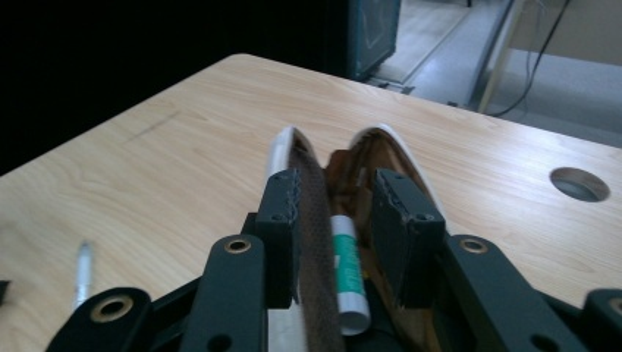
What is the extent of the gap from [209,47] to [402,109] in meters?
0.843

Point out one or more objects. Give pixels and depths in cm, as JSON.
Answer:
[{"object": "green-and-white glue stick", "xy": [345, 270], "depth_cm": 21.1}]

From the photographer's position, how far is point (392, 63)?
1.986 meters

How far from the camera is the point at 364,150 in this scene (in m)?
0.259

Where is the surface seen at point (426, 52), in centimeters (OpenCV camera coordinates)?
(76.5, -81.7, 209.6)

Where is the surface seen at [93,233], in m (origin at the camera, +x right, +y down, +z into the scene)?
(-0.208, 0.056, 0.303)

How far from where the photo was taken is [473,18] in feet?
8.196

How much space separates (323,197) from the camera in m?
0.244

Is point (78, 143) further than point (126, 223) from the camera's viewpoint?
Yes

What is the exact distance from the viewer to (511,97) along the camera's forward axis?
1574 millimetres

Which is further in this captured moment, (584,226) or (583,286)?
(584,226)

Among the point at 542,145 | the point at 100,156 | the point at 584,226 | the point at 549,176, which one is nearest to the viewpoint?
the point at 584,226

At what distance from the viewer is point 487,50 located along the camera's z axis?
4.789ft

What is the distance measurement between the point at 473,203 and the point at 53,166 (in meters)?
0.474

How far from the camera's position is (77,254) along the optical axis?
11.28 inches

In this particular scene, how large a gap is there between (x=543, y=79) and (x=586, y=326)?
2.136 meters

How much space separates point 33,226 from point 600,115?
2.014 meters

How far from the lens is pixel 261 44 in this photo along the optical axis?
1258 millimetres
